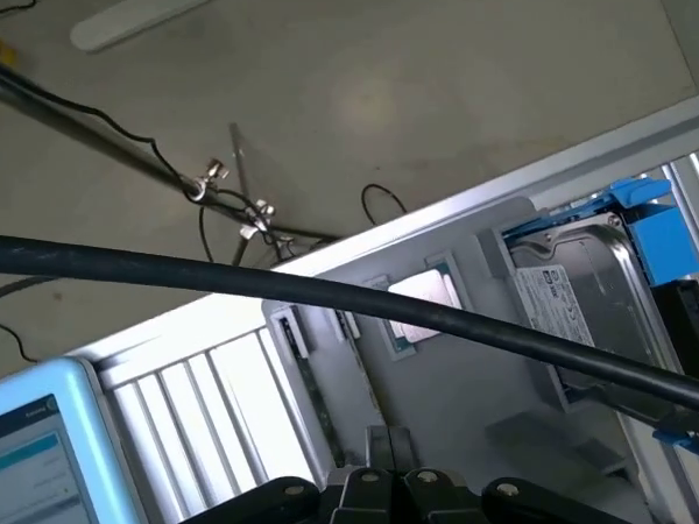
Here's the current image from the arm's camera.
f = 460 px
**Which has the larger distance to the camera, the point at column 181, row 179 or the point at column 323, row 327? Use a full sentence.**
Comparing the point at column 181, row 179 with the point at column 323, row 327, the object at greater depth is the point at column 181, row 179.

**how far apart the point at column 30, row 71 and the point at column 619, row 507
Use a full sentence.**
A straight line from the point at column 30, row 71 to the point at column 619, row 507 would be 158.7 centimeters long.

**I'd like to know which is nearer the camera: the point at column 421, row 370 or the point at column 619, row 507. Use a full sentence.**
Measured from the camera, the closer of the point at column 421, row 370 and the point at column 619, row 507 is the point at column 619, row 507.

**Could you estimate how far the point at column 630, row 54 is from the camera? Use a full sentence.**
The camera sees the point at column 630, row 54 at a depth of 123.0 centimeters.

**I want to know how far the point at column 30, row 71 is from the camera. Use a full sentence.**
In camera coordinates, the point at column 30, row 71 has a depth of 126.0 centimeters.

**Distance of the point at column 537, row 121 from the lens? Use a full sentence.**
The scene depth at the point at column 537, row 121 is 122.2 centimeters.

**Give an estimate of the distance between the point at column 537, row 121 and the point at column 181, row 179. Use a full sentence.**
The real-world distance between the point at column 537, row 121 and the point at column 181, row 179 is approximately 105.8 centimeters.

